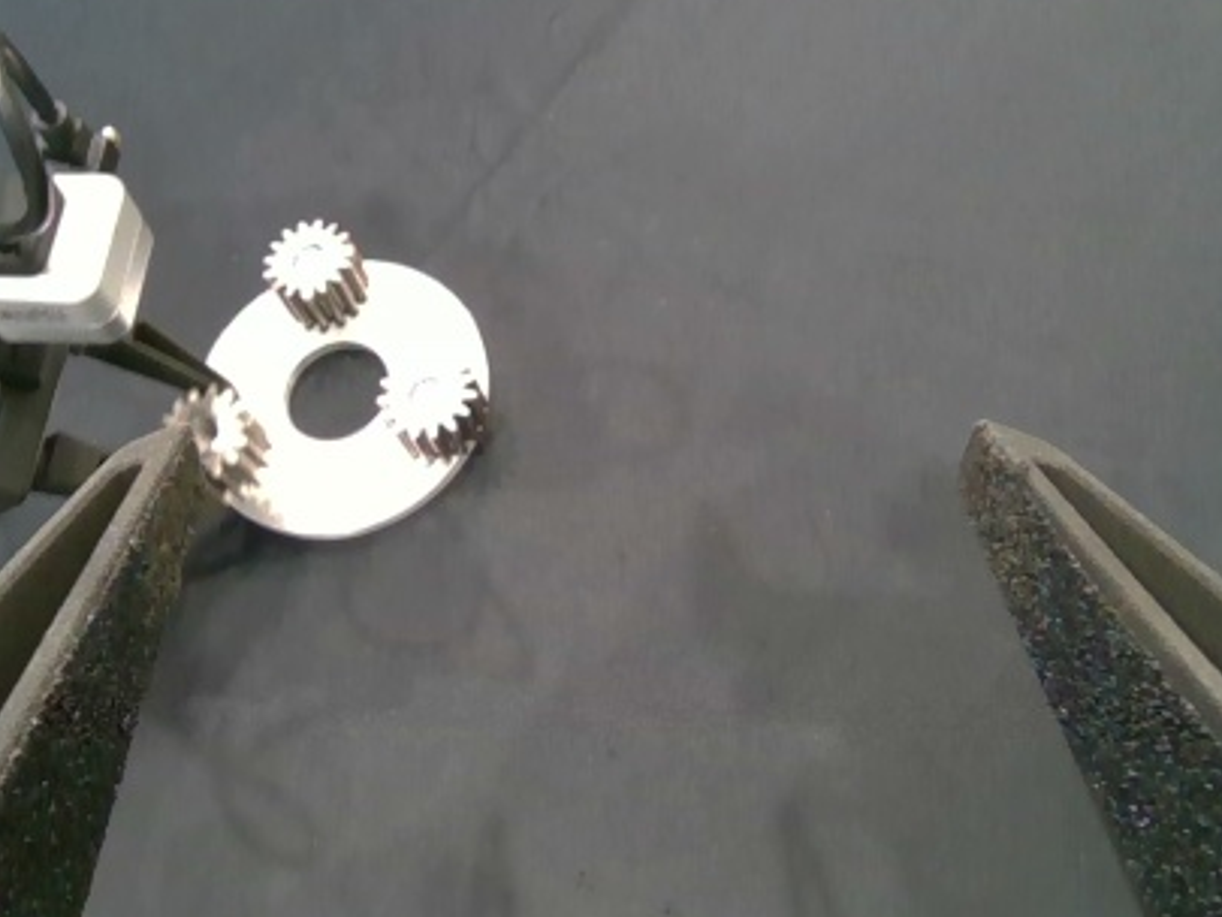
Let me know the depth of the gear seen at (x=312, y=269).
43 cm.
What gripper opening do I need for the gear seen at (x=312, y=269)?
5 cm.
